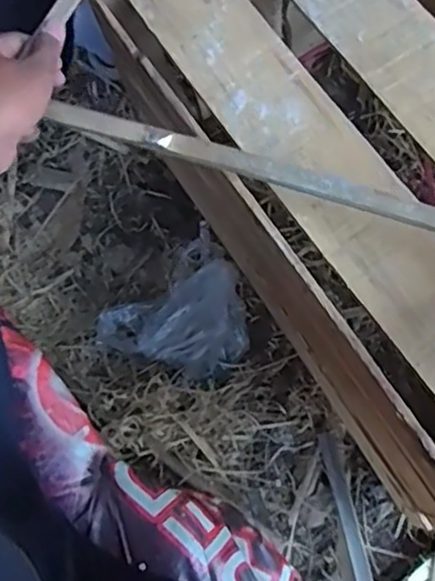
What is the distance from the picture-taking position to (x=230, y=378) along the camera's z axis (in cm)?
82.5

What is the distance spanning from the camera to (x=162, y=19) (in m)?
0.566

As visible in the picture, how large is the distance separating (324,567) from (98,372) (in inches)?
13.85

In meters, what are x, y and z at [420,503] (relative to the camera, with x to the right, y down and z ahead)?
(0.191, 0.195, 0.624)

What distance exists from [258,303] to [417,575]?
354 millimetres

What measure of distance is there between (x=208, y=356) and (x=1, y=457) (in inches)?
12.81

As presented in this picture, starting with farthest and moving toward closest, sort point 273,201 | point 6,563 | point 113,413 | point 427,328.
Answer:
point 273,201, point 113,413, point 427,328, point 6,563

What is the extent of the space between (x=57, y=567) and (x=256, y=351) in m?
0.394

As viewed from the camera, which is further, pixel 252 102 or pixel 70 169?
pixel 70 169

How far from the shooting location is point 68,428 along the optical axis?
0.588 meters

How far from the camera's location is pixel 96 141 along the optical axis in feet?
2.974

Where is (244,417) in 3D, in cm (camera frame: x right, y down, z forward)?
(3.5, 14.7, 81.0)

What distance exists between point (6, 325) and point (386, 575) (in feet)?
1.685

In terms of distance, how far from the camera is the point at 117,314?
2.609ft

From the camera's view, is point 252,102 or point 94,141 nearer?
point 252,102

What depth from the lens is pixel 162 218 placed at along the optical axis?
2.903 feet

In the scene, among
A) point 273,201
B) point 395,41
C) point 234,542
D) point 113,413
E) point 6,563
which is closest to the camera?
point 6,563

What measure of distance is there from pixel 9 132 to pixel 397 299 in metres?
0.311

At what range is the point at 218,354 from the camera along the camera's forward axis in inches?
31.56

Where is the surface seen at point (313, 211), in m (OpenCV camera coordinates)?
(0.078, -0.065, 0.516)

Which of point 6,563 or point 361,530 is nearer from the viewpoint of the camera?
point 6,563

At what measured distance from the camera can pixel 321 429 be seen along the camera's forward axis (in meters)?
0.808

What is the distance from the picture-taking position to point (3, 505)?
48.7 centimetres
